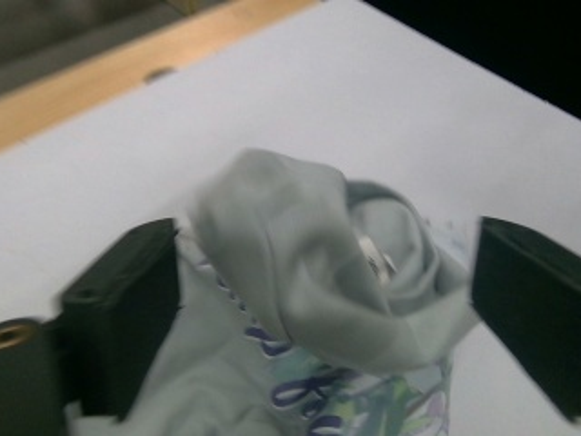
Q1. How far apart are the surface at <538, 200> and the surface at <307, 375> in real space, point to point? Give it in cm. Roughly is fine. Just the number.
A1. 23

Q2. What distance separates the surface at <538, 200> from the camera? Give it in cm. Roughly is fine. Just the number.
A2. 32

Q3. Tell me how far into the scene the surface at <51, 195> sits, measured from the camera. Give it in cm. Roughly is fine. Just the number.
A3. 30

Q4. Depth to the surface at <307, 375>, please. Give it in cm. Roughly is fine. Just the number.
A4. 23

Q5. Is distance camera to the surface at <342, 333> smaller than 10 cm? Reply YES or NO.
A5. NO.

